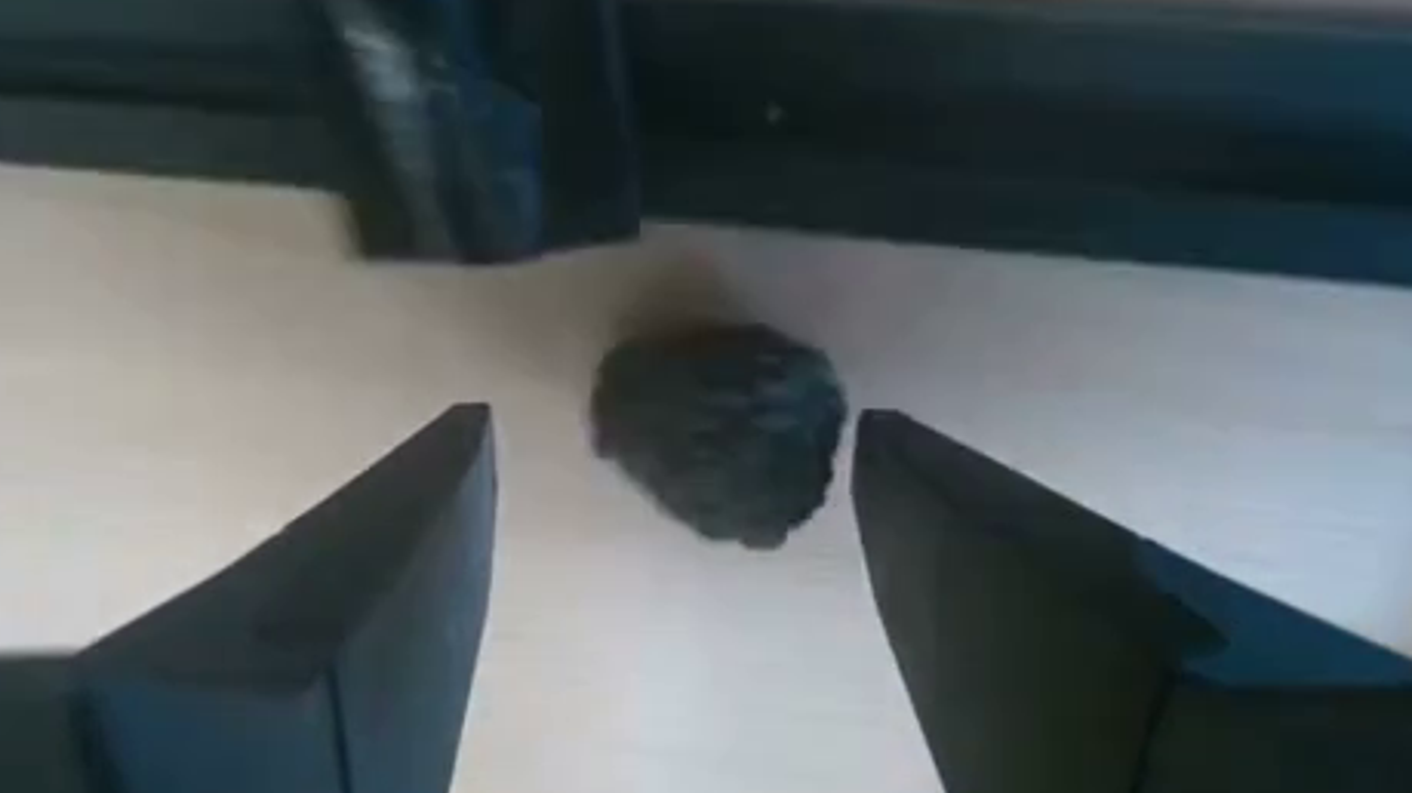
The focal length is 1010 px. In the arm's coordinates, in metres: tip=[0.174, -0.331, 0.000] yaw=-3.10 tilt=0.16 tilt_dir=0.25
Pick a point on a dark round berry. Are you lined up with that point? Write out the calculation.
Dark round berry: at (721, 431)
Spot straight below the gripper: (687, 483)
Error right in the picture ≈ 0.003 m
Error up in the picture ≈ 0.010 m
Picture right, in the arm's axes = (cos(yaw), sin(yaw)) = (cos(-3.10), sin(-3.10)) = (-0.999, -0.042)
Picture up, in the arm's axes = (-sin(yaw), cos(yaw)) = (0.042, -0.999)
Move = error right × picture right + error up × picture up = 0.003 × (-0.999, -0.042) + 0.010 × (0.042, -0.999) = (-0.003, -0.010) m
Target = tip + move = (0.174, -0.331) + (-0.003, -0.010) = (0.171, -0.341) m
Length of the move = √((-0.003)² + (-0.010)²) = 0.010 m
Lined up (within 0.02 m)? 0.010 < 0.02, so yes
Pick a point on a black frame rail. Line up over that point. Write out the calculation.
Black frame rail: at (232, 59)
Spot straight below the gripper: (687, 483)
Error right in the picture ≈ -0.040 m
Error up in the picture ≈ 0.047 m
Picture right, in the arm's axes = (cos(yaw), sin(yaw)) = (cos(-3.10), sin(-3.10)) = (-0.999, -0.042)
Picture up, in the arm's axes = (-sin(yaw), cos(yaw)) = (0.042, -0.999)
Move = error right × picture right + error up × picture up = -0.040 × (-0.999, -0.042) + 0.047 × (0.042, -0.999) = (0.042, -0.045) m
Target = tip + move = (0.174, -0.331) + (0.042, -0.045) = (0.216, -0.376) m
Length of the move = √(0.042² + (-0.045)²) = 0.062 m
Lined up already (within 0.02 m)? 0.062 ≥ 0.02, so no
